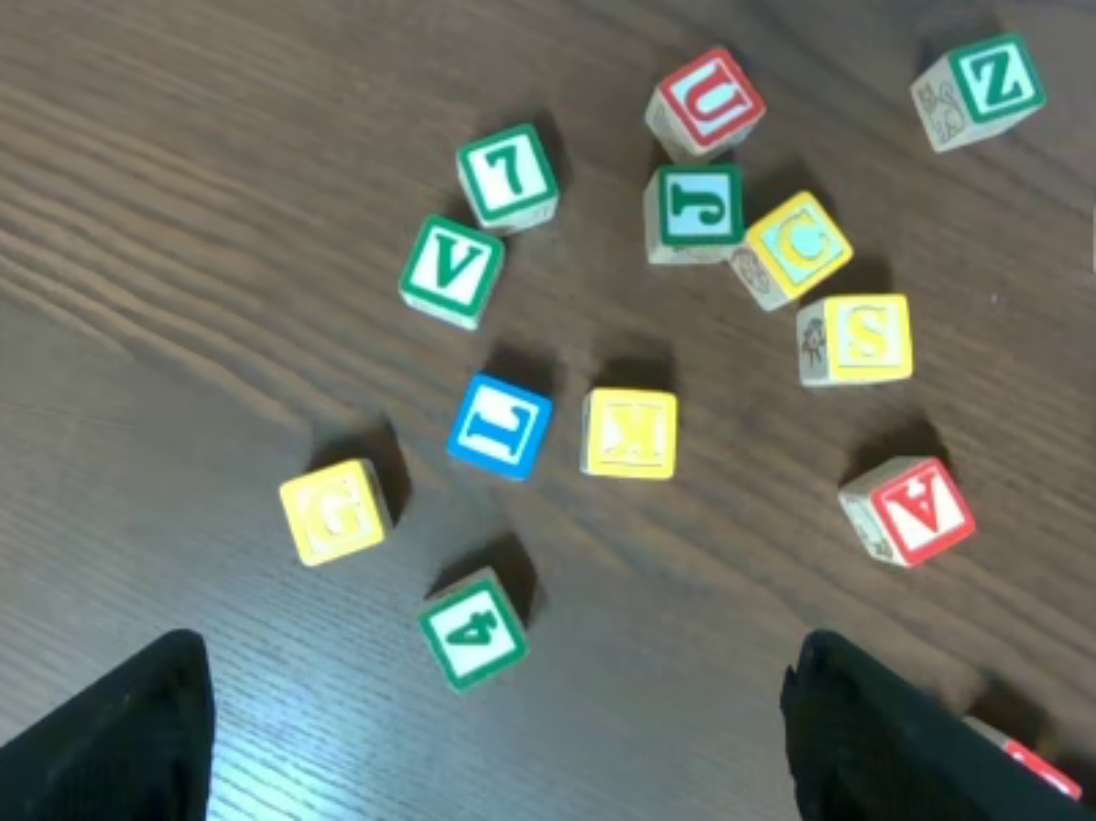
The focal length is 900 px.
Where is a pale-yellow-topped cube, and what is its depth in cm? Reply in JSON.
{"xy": [630, 413], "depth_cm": 31.3}
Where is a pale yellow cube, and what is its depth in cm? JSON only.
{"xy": [855, 330], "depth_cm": 31.6}
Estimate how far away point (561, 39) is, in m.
0.358
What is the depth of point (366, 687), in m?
0.334
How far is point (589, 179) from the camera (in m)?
0.352
